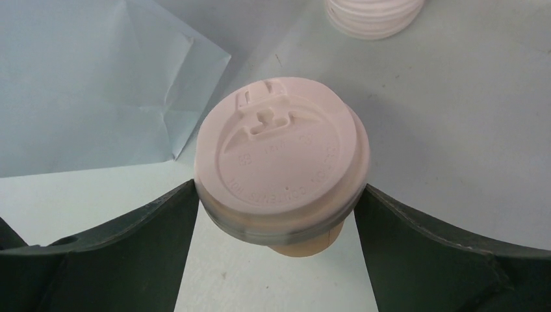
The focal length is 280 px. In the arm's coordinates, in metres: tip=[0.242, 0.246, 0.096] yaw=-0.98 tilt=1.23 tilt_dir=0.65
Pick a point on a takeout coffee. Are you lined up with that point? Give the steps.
Takeout coffee: pixel (283, 156)
Going straight down, the gripper lands at: (274, 187)
Error right in the picture ≈ 0.009 m
Error up in the picture ≈ 0.007 m
Picture right, in the arm's axes = (cos(yaw), sin(yaw)) = (cos(-0.98), sin(-0.98)) = (0.557, -0.830)
Picture up, in the arm's axes = (-sin(yaw), cos(yaw)) = (0.830, 0.557)
Move = error right * picture right + error up * picture up = 0.009 * (0.557, -0.830) + 0.007 * (0.830, 0.557) = (0.011, -0.004) m
New position = tip + move = (0.242, 0.246) + (0.011, -0.004) = (0.253, 0.242) m
Distance to move = sqrt(0.011^2 + (-0.004)^2) = 0.012 m
Lined up (within 0.02 m)? 0.012 < 0.02, so yes
